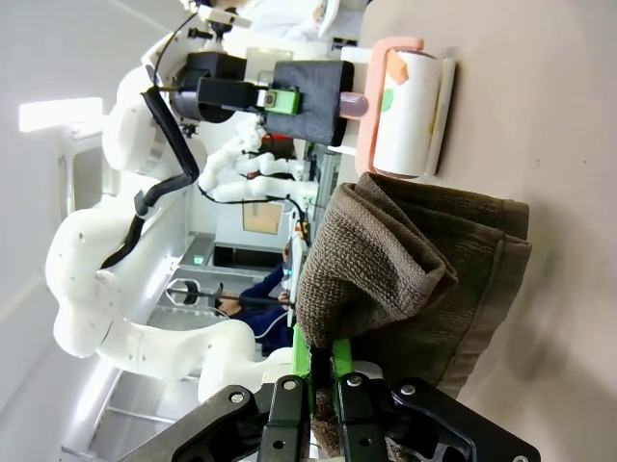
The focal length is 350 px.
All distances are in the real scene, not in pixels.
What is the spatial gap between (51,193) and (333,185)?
1.953 meters

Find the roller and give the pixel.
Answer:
[405, 110]

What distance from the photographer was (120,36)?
2460mm

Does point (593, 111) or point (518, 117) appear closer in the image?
point (593, 111)

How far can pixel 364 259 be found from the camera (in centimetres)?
11.7

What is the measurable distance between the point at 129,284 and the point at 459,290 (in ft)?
12.981

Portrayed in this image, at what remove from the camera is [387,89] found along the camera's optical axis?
0.273m

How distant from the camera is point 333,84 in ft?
1.026

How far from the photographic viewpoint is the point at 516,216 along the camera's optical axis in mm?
142

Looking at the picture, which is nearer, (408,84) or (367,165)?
(408,84)

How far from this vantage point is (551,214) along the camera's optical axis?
0.153 m

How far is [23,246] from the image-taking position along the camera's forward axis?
1.740 m

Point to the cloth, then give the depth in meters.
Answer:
(405, 279), 0.110 meters

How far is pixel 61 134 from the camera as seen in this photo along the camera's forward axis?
2.011 m

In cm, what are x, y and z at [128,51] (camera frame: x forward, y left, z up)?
(269.9, 169.7, 175.8)

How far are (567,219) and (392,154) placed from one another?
16.2 centimetres

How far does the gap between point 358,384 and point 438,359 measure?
0.185ft

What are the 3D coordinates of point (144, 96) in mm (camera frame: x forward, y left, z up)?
(376, 201, 173)
